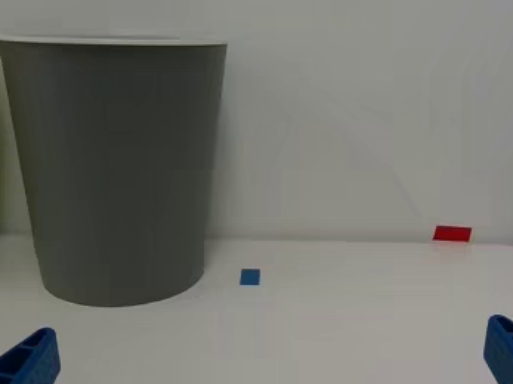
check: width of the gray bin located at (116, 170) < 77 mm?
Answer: No.
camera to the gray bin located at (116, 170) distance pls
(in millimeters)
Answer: About 471 mm.
